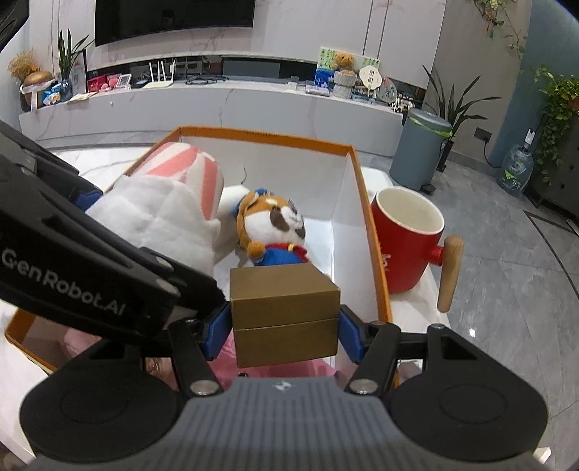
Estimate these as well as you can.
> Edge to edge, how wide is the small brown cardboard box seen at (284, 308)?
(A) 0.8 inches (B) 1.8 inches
(B)
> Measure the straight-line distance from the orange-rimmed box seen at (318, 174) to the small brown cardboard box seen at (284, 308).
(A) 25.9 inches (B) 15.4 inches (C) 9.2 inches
(C)
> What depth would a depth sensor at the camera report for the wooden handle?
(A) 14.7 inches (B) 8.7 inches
(B)
